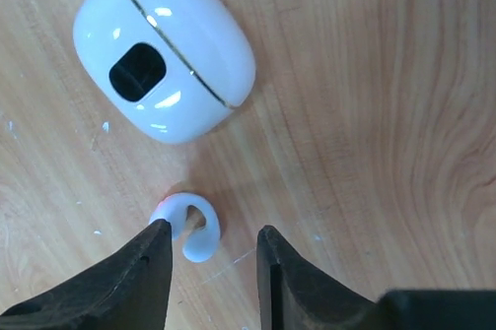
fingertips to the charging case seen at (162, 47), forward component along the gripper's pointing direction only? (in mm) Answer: 21 millimetres.
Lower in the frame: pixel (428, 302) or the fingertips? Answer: Pixel (428, 302).
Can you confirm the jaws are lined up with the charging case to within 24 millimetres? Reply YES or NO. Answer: NO.
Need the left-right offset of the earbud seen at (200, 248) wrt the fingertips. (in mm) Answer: 5 millimetres to the left.
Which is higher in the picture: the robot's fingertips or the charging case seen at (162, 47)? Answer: The charging case seen at (162, 47).
